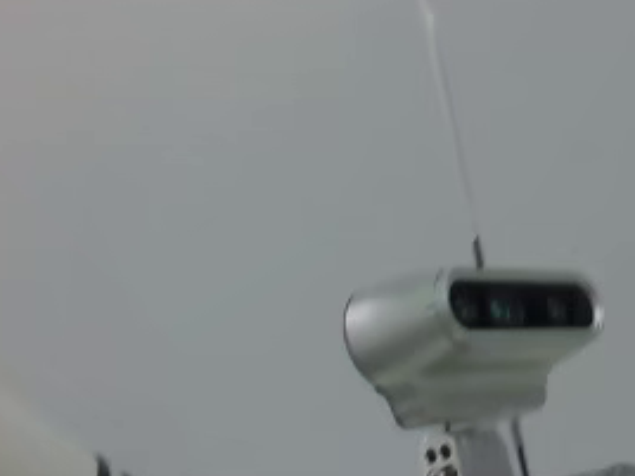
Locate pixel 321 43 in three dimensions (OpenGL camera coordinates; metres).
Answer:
(0.003, 0.108, -0.812)

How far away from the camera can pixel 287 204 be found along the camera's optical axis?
80.9 centimetres

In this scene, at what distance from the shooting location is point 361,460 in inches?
31.64

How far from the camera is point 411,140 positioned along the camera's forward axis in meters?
0.809

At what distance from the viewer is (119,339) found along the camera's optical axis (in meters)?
0.808

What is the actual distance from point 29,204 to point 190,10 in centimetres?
13.7

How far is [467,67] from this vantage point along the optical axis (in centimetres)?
81.0

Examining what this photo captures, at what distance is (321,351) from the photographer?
0.807 m

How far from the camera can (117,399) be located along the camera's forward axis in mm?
807

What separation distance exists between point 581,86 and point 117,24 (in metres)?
0.258

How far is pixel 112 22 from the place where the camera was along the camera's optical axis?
814 millimetres

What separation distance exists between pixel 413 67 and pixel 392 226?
0.294 ft

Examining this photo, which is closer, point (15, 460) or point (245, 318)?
point (15, 460)

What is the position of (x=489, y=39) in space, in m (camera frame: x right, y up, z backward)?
(0.096, 0.112, -0.810)

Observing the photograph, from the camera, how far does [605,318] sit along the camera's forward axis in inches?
31.67

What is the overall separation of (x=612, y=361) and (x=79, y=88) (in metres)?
0.331

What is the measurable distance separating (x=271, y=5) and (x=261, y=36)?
0.058 ft

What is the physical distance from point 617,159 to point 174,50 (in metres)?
0.253

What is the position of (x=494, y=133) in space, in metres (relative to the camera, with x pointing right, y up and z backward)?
(0.099, 0.059, -0.808)

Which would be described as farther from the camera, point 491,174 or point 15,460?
point 491,174
